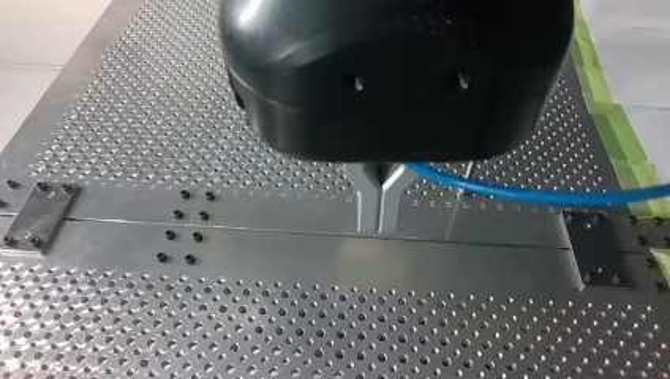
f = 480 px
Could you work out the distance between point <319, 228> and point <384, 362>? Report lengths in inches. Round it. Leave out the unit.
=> 7
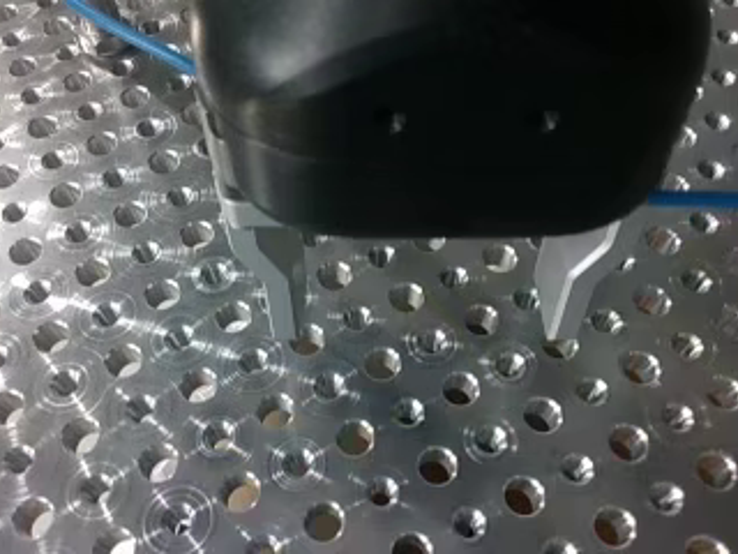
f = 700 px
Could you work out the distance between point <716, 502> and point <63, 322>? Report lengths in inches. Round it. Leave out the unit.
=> 6
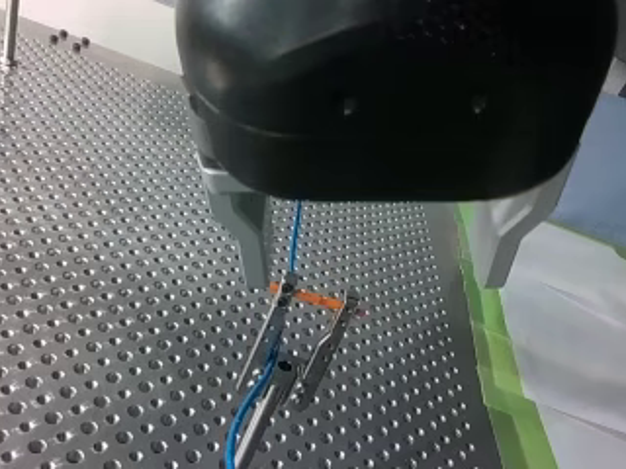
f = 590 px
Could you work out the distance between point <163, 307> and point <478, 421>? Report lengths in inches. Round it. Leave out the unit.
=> 10
